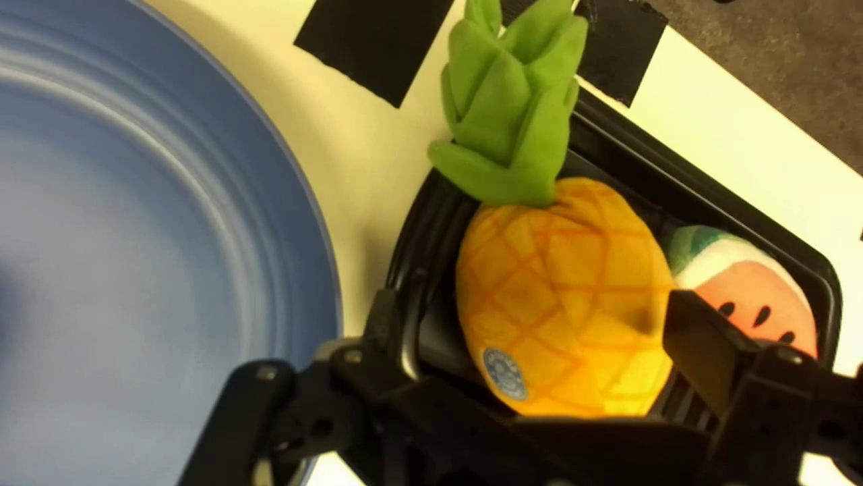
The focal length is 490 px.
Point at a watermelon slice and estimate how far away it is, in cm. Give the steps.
Pixel: (758, 304)
Opposite edges: (672, 234), (817, 337)
Apparent size = √((817 − 672)² + (337 − 234)²) = 178 px
True size ≈ 8.3 cm
Distance = focal length × true size ÷ apparent size = 490 × 8.3 ÷ 178 = 22.8 cm
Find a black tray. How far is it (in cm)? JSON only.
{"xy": [623, 152], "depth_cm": 22.1}
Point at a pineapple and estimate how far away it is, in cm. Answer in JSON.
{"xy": [559, 283], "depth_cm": 16.2}
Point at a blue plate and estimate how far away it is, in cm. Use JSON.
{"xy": [135, 223], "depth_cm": 18.4}
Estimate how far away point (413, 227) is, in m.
0.193
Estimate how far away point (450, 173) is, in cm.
18.6
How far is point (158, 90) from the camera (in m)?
0.168
